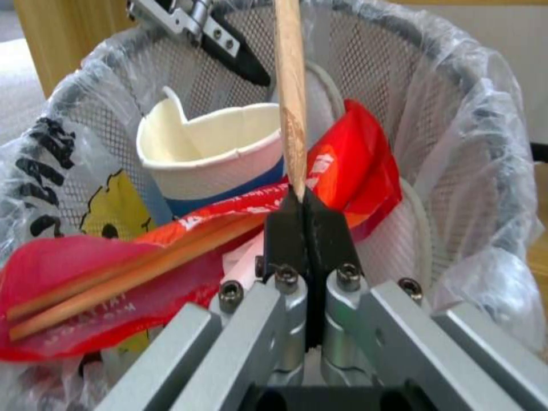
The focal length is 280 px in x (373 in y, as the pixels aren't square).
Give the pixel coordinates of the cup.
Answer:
[216, 154]

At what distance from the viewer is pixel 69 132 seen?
13.9cm

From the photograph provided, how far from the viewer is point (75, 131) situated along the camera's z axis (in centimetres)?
14.2

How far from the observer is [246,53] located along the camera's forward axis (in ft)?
0.679

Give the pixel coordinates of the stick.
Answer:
(289, 85)

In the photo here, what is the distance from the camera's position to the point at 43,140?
0.127 metres
